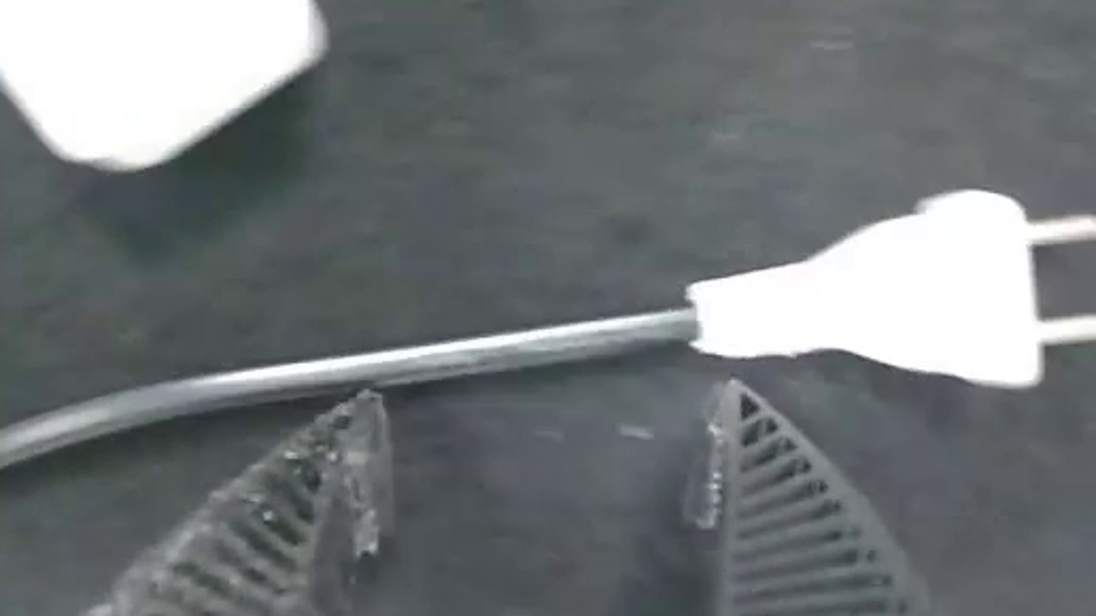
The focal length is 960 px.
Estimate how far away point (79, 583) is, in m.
0.130
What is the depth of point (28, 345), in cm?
12.5
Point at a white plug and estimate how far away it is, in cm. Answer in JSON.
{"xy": [925, 292], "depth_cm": 13.1}
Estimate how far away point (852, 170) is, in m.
0.130
